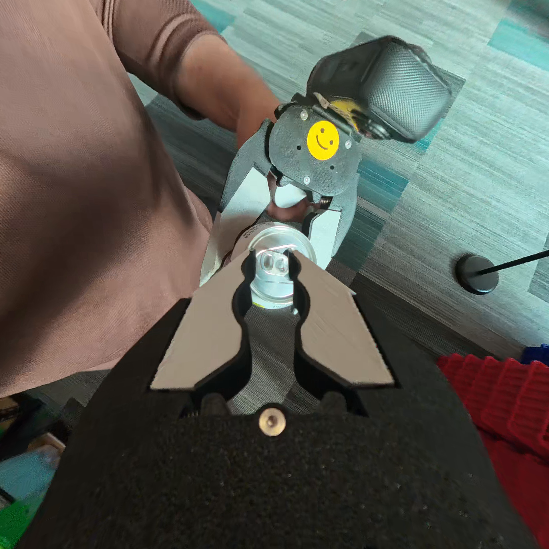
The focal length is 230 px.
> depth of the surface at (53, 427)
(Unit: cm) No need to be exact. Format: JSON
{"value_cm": 111}
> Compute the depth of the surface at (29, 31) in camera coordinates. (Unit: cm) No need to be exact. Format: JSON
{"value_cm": 14}
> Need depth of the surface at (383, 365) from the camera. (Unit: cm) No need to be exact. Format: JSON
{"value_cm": 7}
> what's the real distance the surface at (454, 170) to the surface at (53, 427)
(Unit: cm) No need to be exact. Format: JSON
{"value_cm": 275}
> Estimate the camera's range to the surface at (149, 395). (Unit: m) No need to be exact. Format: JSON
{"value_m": 0.06}
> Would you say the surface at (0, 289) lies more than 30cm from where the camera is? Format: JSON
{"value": false}
